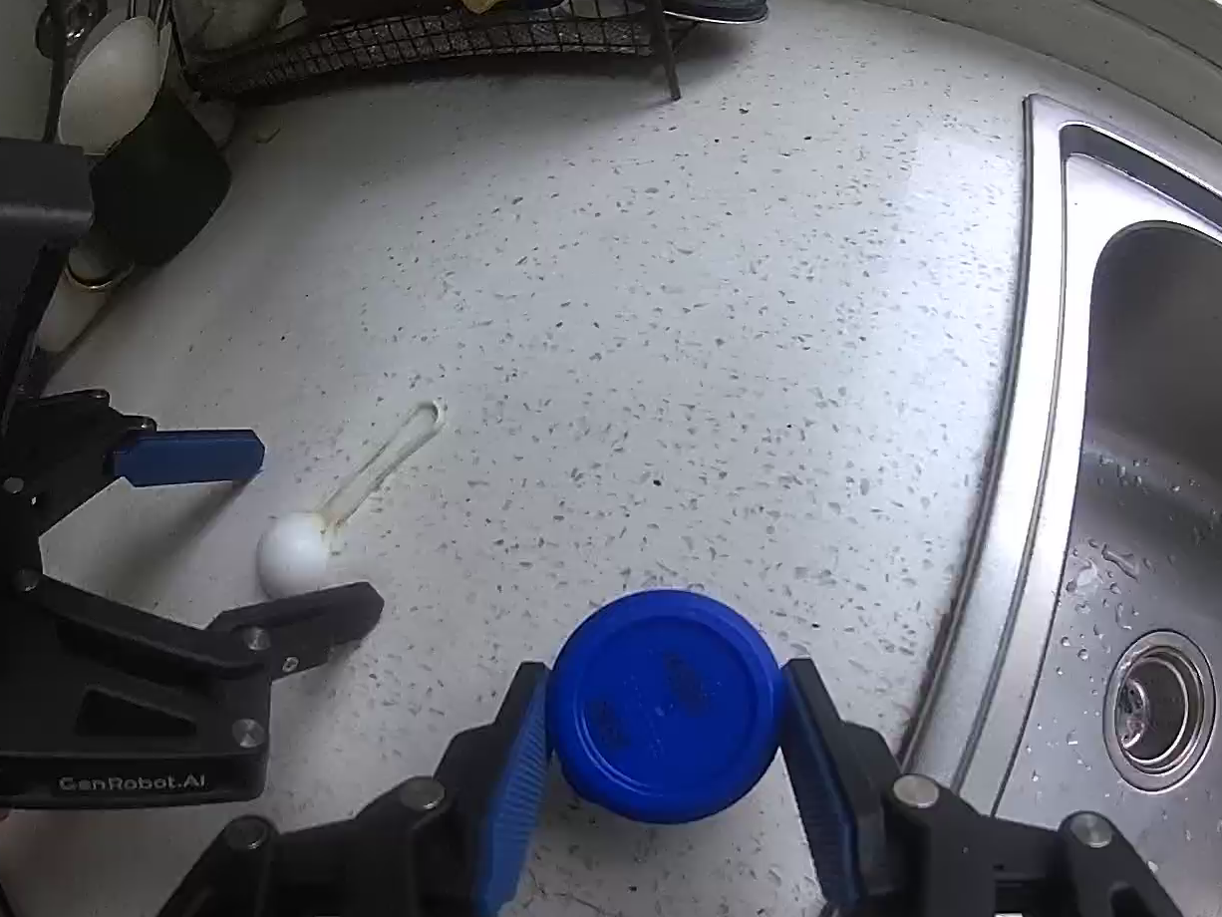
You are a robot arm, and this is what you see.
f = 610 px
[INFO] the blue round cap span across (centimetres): 4.1
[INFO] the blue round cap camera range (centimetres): 10.4
